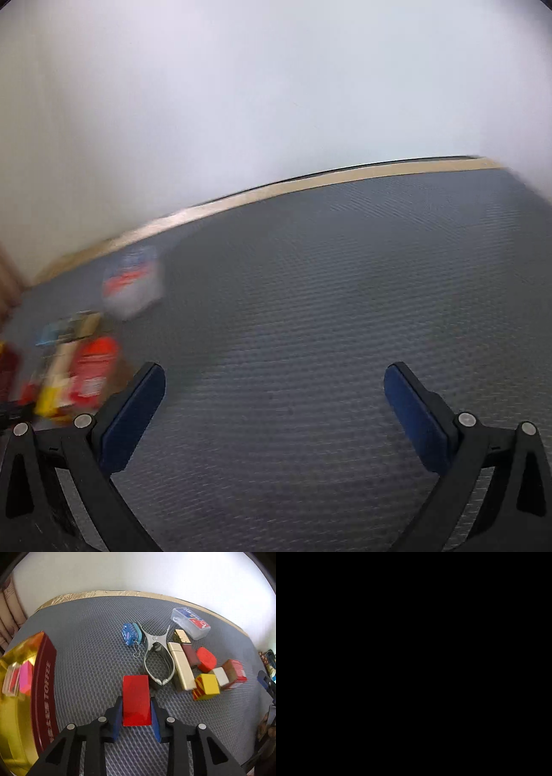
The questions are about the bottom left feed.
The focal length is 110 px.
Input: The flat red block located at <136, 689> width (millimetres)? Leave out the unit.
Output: 29
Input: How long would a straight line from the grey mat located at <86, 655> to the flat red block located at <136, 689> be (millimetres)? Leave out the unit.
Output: 99
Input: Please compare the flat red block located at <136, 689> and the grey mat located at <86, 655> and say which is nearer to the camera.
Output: flat red block
